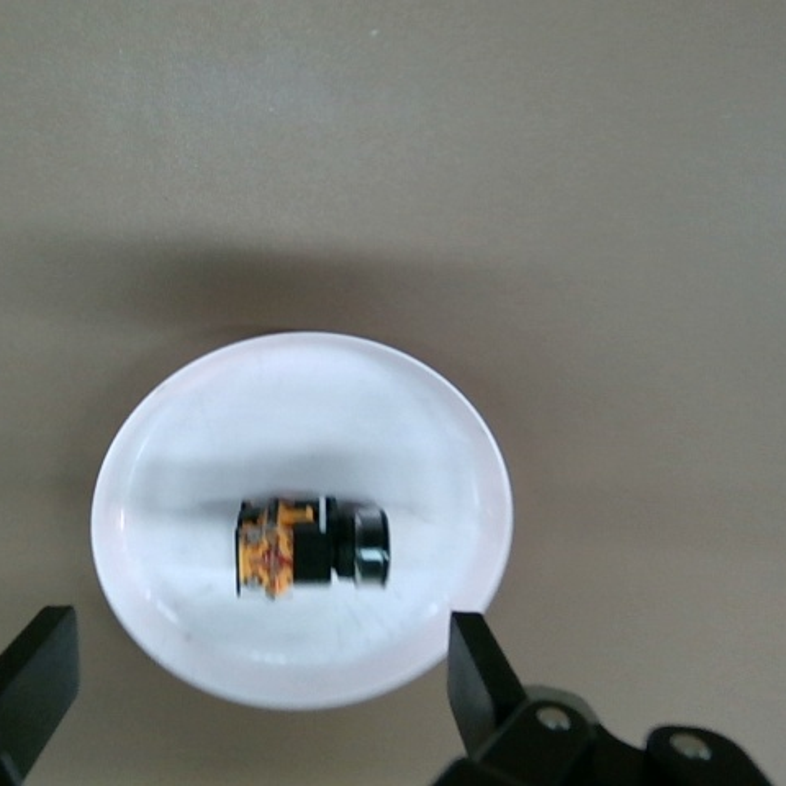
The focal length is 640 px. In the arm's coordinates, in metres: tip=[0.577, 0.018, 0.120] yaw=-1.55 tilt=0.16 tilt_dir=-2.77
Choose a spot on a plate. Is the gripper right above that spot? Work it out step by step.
Plate: at (290, 416)
Where the gripper would land: (266, 454)
Gap right in the image ≈ 0.011 m
Gap up in the image ≈ 0.018 m
Image right, in the arm's axes = (cos(yaw), sin(yaw)) = (cos(-1.55), sin(-1.55)) = (0.021, -1.000)
Image up, in the arm's axes = (-sin(yaw), cos(yaw)) = (1.000, 0.021)
Move = gap right · image right + gap up · image up = 0.011 · (0.021, -1.000) + 0.018 · (1.000, 0.021) = (0.018, -0.011) m
New position = tip + move = (0.577, 0.018) + (0.018, -0.011) = (0.595, 0.007) m
Distance to move = √(0.018² + (-0.011)²) = 0.021 m
Lined up (within 0.02 m)? 0.021 ≥ 0.02, so no
